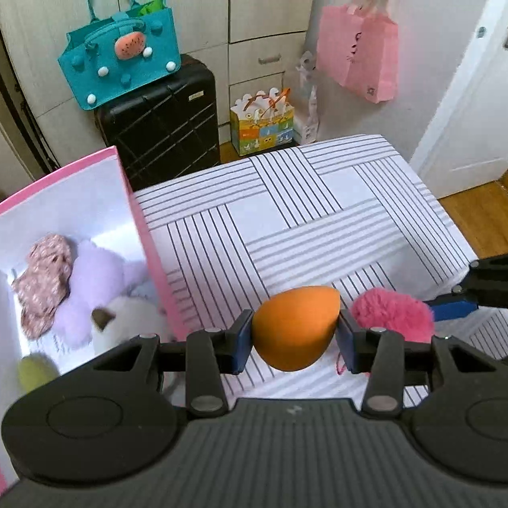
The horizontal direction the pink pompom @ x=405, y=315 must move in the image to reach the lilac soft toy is left.
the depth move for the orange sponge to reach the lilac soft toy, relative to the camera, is farther
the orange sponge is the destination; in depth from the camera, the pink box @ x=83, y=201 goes closer
